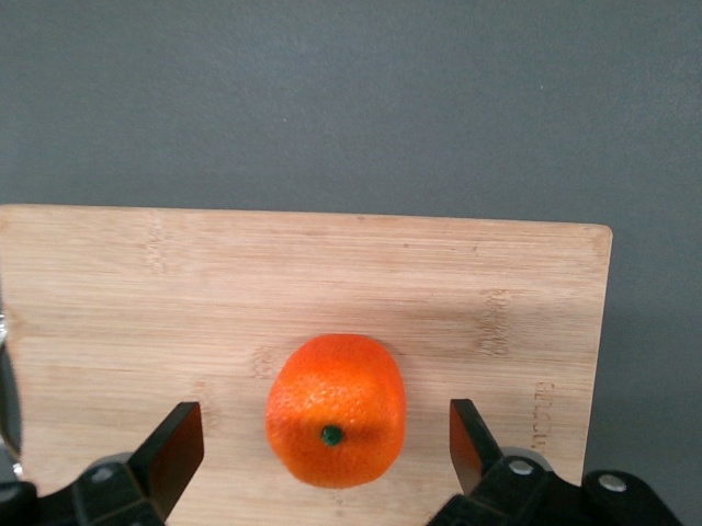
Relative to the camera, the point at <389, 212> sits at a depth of 9.1in.
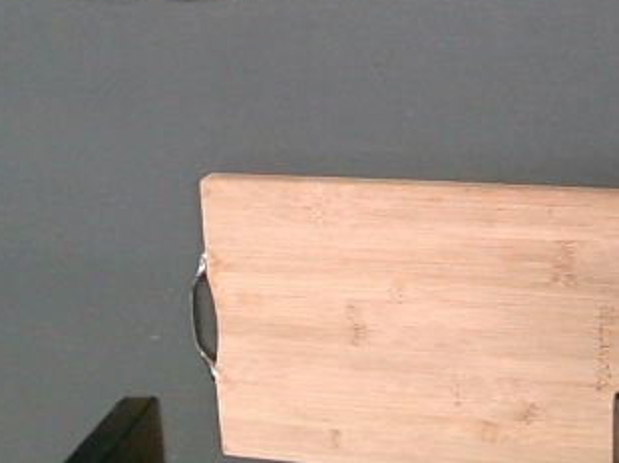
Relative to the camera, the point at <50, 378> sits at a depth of 28.1in.
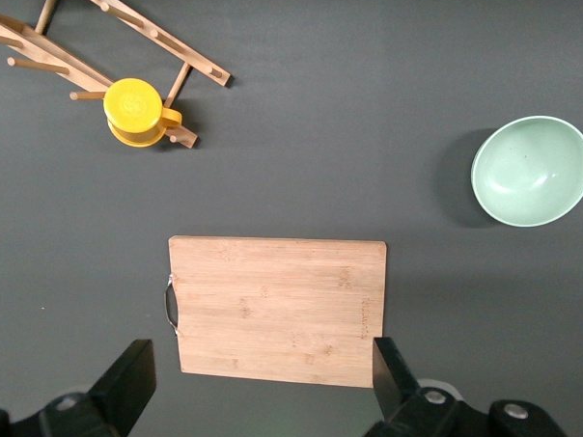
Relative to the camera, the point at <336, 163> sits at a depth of 21.0in.
